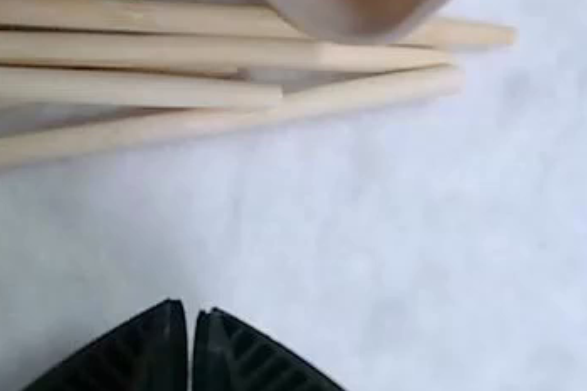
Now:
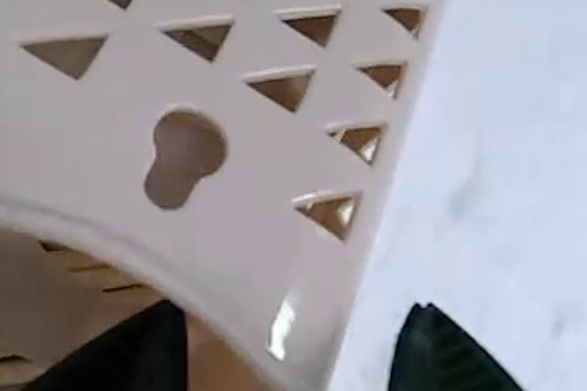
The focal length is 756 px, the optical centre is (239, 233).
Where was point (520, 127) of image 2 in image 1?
out of view
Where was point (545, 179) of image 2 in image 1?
out of view
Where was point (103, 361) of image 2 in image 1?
on the gripper
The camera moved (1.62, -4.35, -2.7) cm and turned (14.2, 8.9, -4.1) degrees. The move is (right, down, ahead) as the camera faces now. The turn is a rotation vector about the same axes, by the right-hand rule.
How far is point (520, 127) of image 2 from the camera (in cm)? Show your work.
In image 1: out of view, so can't triangulate
Depth: about 24.7 cm
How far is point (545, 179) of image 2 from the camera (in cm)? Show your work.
In image 1: out of view, so can't triangulate
Depth: about 24.2 cm
